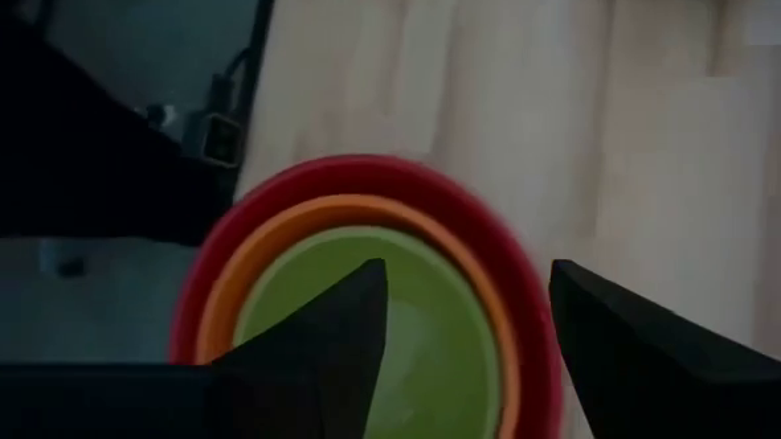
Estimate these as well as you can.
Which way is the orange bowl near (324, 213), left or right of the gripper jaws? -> left
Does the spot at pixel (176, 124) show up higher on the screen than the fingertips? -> yes
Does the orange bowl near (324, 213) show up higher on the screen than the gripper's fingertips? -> yes
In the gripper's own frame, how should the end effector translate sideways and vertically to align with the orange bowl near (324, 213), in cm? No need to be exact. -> left 8; down 5
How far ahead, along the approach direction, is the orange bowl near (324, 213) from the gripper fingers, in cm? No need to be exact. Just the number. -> 17
